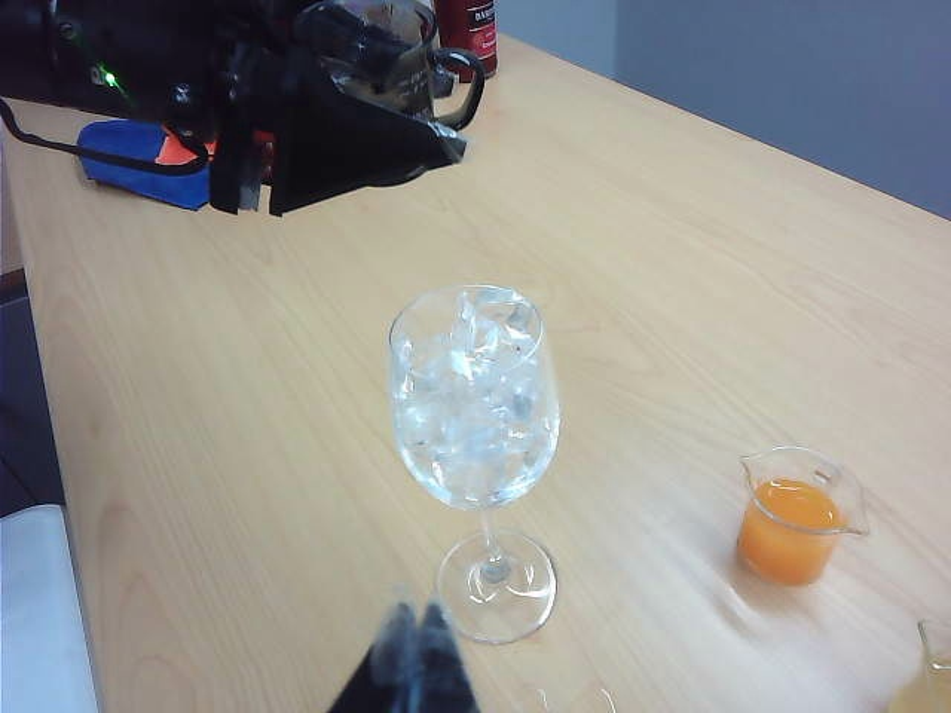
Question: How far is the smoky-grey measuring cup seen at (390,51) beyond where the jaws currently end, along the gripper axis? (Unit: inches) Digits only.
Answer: 9.9

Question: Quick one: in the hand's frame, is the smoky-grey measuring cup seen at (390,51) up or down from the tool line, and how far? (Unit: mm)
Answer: up by 41

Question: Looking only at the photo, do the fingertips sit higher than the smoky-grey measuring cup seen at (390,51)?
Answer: no

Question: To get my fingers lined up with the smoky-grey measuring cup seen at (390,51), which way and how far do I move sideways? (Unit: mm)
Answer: left by 36

